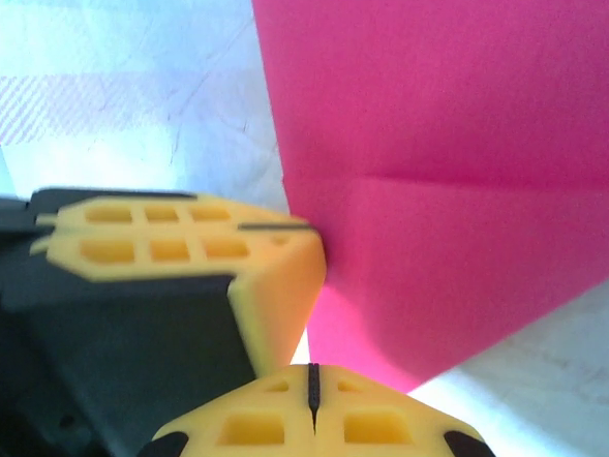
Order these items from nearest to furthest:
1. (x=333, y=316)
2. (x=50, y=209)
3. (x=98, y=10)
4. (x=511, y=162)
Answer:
1. (x=511, y=162)
2. (x=50, y=209)
3. (x=333, y=316)
4. (x=98, y=10)

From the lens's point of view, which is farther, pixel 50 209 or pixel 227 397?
pixel 50 209

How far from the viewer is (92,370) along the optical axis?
0.235 feet

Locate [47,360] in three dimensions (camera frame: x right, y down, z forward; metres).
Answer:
(-0.045, 0.023, 0.070)

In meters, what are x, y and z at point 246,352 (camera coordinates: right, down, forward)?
(-0.012, 0.026, 0.084)

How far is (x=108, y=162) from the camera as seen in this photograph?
227 millimetres

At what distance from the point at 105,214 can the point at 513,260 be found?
9.1cm

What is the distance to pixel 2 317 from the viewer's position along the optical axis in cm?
6.6

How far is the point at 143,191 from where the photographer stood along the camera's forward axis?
112 mm

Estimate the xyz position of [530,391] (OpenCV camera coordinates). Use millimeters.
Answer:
(46, 33, 81)

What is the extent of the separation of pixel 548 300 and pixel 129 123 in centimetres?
18.3

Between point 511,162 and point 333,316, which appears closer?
point 511,162

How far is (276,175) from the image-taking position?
12.2cm

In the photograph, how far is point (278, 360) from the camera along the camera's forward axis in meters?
0.091

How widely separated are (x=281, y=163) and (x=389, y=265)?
0.144 feet

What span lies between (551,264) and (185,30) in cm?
12.8

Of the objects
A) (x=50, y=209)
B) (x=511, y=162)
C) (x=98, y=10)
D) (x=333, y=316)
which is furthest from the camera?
(x=98, y=10)

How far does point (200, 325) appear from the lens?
77 millimetres

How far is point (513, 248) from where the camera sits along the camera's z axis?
0.075m

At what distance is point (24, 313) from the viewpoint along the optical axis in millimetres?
64

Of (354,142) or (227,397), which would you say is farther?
(354,142)
